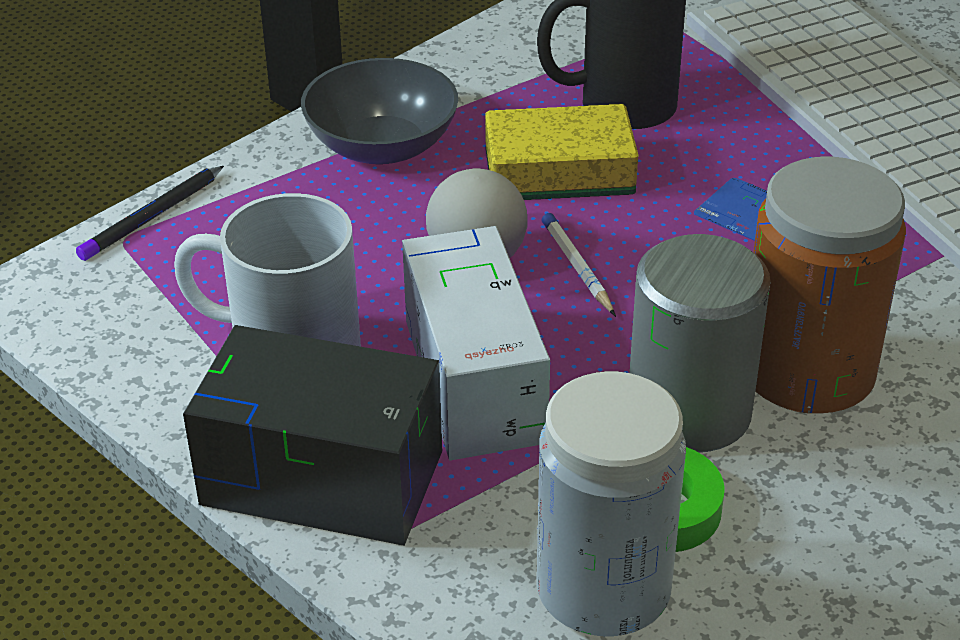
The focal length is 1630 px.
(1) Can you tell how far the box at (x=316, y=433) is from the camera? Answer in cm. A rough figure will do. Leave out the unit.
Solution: 86
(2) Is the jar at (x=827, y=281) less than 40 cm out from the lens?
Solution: Nope.
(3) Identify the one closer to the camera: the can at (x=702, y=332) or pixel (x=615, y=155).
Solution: can at (x=702, y=332)
